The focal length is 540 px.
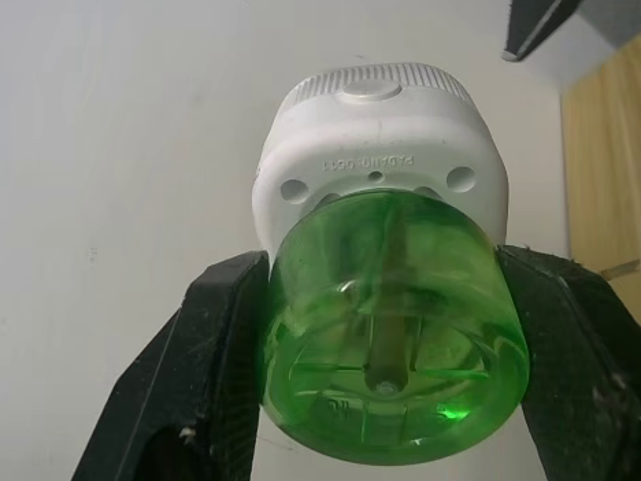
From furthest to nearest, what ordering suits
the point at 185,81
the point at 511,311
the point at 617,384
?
1. the point at 185,81
2. the point at 511,311
3. the point at 617,384

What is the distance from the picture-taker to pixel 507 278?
0.301 ft

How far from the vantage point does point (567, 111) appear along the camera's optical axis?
0.467m

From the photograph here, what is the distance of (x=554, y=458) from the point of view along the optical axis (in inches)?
3.01

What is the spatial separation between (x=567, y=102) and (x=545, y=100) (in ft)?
0.062

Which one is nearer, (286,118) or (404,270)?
(404,270)

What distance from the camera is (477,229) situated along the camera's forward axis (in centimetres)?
9.6

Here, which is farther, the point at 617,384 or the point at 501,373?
the point at 501,373

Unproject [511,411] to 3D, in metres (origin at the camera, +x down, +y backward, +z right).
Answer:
(0.027, -0.086, 0.030)

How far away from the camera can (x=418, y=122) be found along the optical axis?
0.098m

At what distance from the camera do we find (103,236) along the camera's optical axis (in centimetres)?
27.8

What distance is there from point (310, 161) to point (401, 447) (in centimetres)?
5.3

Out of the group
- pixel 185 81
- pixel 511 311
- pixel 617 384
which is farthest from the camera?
pixel 185 81

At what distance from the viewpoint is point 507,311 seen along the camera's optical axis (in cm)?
8.0

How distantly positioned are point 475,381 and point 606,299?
0.076ft

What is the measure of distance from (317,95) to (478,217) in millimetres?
41

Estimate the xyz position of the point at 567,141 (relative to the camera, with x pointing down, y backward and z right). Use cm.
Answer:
(-8.2, -44.4, 20.6)

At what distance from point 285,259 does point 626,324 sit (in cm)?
5.2

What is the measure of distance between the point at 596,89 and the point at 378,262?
0.452m

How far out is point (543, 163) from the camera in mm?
421

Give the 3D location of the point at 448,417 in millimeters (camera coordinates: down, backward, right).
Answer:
(29, -89, 21)

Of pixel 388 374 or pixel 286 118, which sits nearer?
pixel 388 374

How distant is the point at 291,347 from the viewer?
0.081 meters
